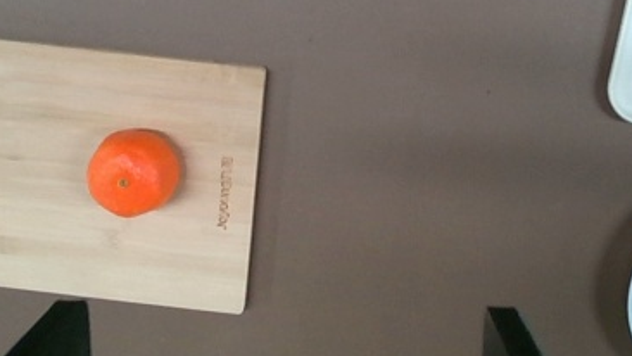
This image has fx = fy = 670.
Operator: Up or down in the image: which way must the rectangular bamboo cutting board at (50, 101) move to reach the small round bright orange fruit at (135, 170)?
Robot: down
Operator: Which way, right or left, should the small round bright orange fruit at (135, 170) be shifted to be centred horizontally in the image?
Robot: right
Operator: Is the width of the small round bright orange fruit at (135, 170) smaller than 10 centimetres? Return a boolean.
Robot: true
